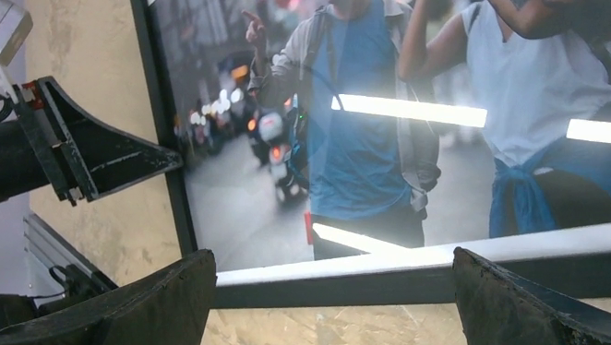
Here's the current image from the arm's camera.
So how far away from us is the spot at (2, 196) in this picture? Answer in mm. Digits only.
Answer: 329
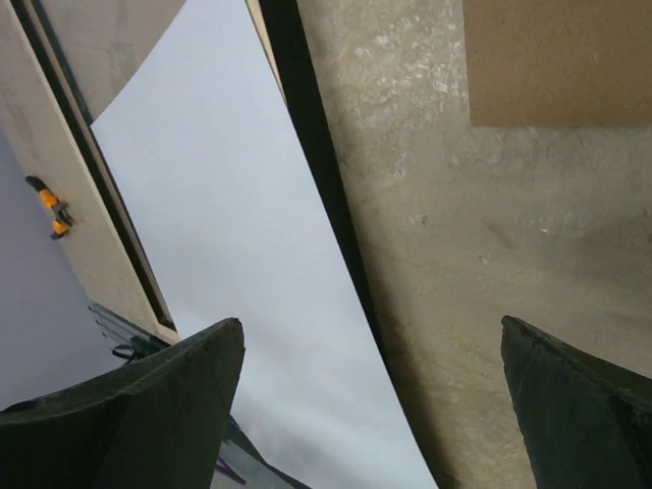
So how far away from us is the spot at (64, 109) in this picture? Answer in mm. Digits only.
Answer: 455
